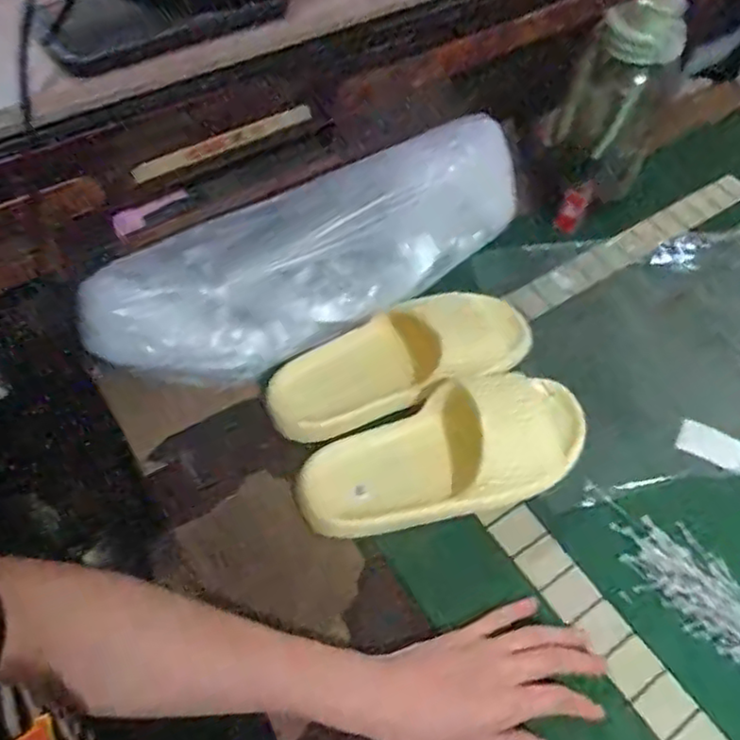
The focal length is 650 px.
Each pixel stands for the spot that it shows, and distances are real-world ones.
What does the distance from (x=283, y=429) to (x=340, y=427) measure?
0.05 m

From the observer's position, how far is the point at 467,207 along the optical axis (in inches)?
24.94

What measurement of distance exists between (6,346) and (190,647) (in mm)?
277

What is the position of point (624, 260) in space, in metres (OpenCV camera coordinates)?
(0.276, -0.118, 0.702)

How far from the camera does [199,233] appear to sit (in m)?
0.53

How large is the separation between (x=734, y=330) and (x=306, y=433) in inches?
17.86

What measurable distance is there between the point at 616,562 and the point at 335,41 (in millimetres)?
462

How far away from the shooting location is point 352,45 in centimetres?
50.7

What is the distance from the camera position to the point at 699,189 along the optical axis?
2.606 feet

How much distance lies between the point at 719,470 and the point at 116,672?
49.9 centimetres

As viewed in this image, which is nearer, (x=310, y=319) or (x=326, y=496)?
(x=326, y=496)

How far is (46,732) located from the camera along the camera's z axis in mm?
296

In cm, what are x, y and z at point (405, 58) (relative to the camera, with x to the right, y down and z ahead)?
(3.0, -26.2, 54.5)

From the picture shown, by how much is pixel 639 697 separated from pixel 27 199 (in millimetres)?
536

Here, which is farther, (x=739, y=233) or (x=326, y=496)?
(x=739, y=233)

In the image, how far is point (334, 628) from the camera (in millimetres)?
488

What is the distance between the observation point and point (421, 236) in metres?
0.62

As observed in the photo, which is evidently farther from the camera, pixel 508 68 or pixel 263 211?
pixel 508 68

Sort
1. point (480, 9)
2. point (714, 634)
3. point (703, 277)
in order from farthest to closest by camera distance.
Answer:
point (703, 277) > point (480, 9) > point (714, 634)

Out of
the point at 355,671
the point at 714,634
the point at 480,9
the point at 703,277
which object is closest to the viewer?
the point at 355,671

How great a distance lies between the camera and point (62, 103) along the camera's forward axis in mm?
395

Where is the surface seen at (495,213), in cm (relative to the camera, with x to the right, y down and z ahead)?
(12.6, -15.7, 65.2)

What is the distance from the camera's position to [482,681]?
42.9cm
